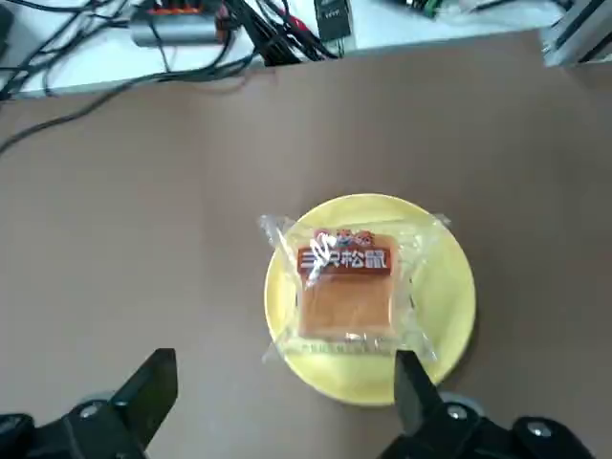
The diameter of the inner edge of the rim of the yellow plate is 7 in.
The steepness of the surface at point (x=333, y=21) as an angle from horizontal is 12°.
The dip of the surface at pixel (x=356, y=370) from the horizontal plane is 10°.
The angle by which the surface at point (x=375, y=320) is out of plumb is 82°.
